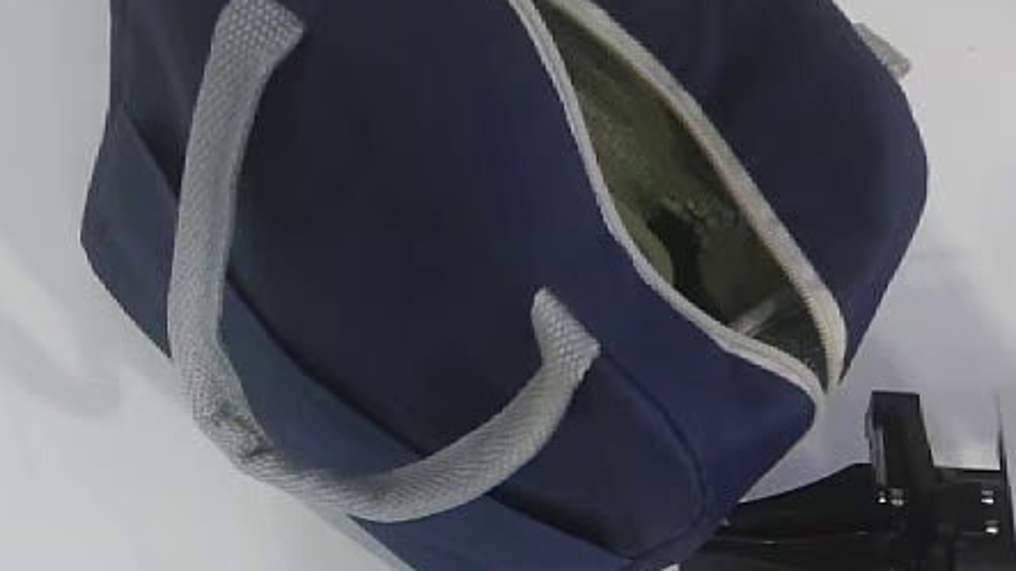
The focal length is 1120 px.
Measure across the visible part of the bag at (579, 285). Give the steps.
True size ≈ 28.1 cm
Opposite edges: (106, 285), (888, 285)
Size in pixels = 888 - 106 = 782 px
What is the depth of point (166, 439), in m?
0.434
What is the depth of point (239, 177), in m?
0.291
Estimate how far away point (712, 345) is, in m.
0.305
